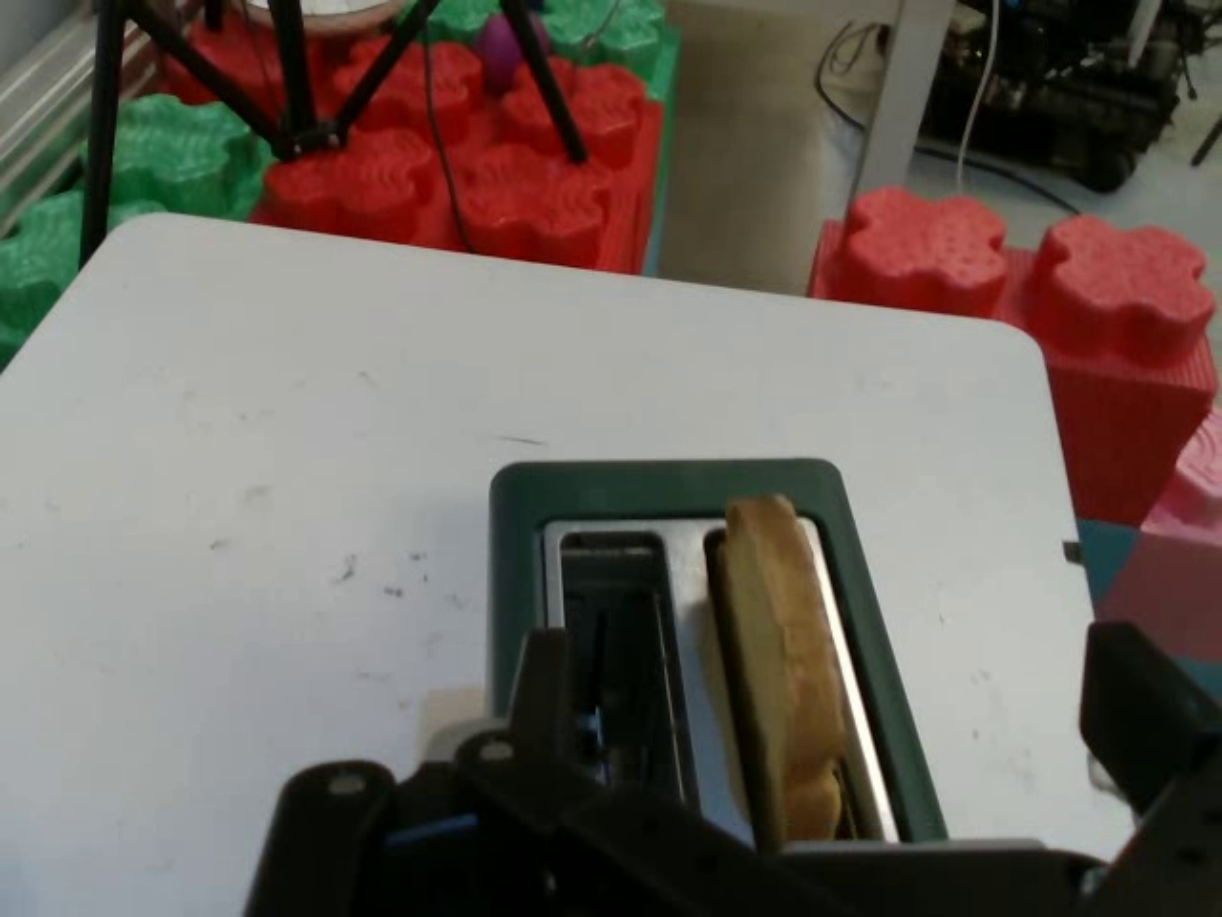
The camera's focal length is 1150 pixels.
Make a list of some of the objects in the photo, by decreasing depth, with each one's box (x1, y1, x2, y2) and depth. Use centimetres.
1. purple ball: [474, 13, 550, 96]; 100.8 cm
2. red plastic block: [162, 11, 340, 118]; 100.4 cm
3. pink plastic block: [502, 57, 647, 168]; 98.9 cm
4. red plastic block: [332, 38, 483, 145]; 98.4 cm
5. green plastic block: [113, 94, 273, 220]; 90.9 cm
6. pink plastic block: [460, 143, 613, 267]; 90.6 cm
7. black tripod: [80, 0, 586, 266]; 89.7 cm
8. red plastic block: [262, 130, 435, 243]; 87.8 cm
9. pink plastic block: [831, 187, 1006, 317]; 87.3 cm
10. red plastic block: [810, 218, 1218, 527]; 85.4 cm
11. pink plastic block: [1027, 216, 1214, 367]; 85.2 cm
12. green plastic block: [0, 191, 164, 367]; 83.4 cm
13. bread slice: [718, 497, 846, 852]; 29.7 cm

